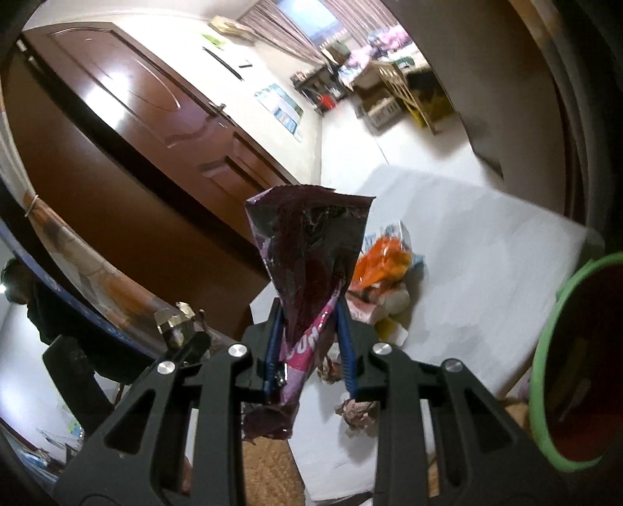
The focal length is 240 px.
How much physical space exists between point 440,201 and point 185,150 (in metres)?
0.784

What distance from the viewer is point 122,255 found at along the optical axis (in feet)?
1.354

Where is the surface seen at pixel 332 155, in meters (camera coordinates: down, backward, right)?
(-0.888, -2.260, 0.227)

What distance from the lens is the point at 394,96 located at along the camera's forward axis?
163.4 centimetres

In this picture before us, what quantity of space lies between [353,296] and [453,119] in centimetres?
154.0

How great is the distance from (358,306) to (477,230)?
0.228m

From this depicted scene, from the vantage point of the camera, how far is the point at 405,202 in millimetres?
472

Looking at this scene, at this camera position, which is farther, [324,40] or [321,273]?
[324,40]

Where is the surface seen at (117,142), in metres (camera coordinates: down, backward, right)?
(-0.291, -0.468, -0.546)

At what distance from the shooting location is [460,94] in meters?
0.662

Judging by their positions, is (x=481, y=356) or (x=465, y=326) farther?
(x=465, y=326)

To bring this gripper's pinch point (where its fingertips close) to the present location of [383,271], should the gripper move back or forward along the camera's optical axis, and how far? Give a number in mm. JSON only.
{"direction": "forward", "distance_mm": 187}

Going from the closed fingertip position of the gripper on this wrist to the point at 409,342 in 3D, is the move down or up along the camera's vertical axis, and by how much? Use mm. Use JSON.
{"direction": "down", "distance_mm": 101}

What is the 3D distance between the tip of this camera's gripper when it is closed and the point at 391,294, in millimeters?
219

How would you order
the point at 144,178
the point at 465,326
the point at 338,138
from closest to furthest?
the point at 465,326 → the point at 144,178 → the point at 338,138

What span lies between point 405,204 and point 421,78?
3.677 feet

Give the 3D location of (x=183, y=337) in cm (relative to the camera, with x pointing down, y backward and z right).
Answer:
(9.3, -20.2, -12.5)

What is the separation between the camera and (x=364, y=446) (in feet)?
0.750

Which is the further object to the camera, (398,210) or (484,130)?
(484,130)

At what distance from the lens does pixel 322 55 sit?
3.180 meters

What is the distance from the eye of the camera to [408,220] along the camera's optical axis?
43.7cm

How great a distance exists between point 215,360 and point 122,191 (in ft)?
2.066

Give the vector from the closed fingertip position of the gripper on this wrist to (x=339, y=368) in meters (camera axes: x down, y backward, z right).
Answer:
(0.136, -0.169, 0.041)

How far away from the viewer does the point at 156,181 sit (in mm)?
563

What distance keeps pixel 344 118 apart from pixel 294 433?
3231 millimetres

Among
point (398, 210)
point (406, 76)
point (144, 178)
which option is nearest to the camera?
point (398, 210)

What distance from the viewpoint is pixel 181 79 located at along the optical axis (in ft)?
3.035
